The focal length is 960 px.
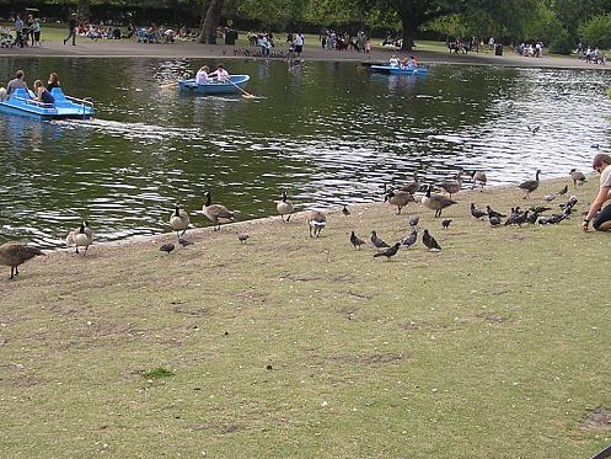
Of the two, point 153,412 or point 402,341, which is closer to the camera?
point 153,412

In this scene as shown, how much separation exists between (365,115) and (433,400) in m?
34.3

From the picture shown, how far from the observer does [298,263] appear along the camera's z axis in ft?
48.7

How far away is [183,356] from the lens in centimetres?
979

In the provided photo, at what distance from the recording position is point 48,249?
17403mm

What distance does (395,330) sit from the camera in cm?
1053

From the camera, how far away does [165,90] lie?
145ft

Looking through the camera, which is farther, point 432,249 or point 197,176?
point 197,176

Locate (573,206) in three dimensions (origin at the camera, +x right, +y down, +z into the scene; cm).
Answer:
(560, -49, 2036)

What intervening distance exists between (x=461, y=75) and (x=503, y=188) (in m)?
49.1

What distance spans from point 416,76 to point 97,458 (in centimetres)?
6223

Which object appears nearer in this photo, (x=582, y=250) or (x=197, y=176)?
(x=582, y=250)

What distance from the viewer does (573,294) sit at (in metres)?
12.1

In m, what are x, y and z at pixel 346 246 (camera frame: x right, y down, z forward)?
(0.69, 0.29, 16.39)

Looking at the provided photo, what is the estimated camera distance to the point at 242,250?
1641 centimetres

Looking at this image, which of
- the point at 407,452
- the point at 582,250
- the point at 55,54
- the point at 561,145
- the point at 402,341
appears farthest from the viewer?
the point at 55,54

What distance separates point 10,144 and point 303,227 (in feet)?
41.4

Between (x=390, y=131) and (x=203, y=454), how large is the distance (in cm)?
3096

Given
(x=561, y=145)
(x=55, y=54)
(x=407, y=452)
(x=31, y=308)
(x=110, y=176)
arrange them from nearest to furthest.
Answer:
(x=407, y=452) → (x=31, y=308) → (x=110, y=176) → (x=561, y=145) → (x=55, y=54)

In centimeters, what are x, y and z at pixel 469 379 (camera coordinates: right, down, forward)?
(149, 137, 888)

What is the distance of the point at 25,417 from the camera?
26.5ft

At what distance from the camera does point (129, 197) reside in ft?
73.3

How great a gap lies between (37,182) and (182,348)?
47.1 ft
